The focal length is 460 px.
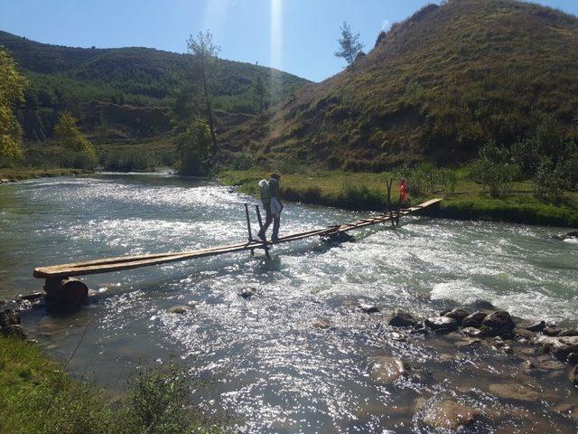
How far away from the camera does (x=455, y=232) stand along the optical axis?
2419cm

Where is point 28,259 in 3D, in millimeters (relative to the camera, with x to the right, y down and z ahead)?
(-10510, 1694, 18562)

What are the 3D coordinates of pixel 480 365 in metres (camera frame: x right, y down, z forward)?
(4.06, 3.15, 9.74)

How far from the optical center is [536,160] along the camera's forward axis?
34.6 m

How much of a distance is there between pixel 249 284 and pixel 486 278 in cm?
819

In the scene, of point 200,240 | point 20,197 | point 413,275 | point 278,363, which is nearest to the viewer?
point 278,363

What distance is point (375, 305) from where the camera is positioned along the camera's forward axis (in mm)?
13445

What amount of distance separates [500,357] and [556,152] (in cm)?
3046

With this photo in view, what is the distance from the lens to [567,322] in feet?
39.2

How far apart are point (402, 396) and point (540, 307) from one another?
6798 millimetres

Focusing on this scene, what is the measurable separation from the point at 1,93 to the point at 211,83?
54934 mm

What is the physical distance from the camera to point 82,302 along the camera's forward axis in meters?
13.7

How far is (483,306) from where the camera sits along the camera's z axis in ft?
43.1

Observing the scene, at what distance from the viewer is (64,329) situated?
461 inches

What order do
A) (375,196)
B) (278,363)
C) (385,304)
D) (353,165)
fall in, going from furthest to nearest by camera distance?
(353,165) > (375,196) > (385,304) > (278,363)

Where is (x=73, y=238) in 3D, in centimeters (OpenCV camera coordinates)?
(-1074, 106, 2294)

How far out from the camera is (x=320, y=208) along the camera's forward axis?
34188mm

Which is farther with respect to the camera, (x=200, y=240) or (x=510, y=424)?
(x=200, y=240)

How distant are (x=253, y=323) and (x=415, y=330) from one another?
4183mm

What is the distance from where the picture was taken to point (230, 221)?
28219 mm

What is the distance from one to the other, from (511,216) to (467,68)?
38584 millimetres

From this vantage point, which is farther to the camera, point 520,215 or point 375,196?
point 375,196
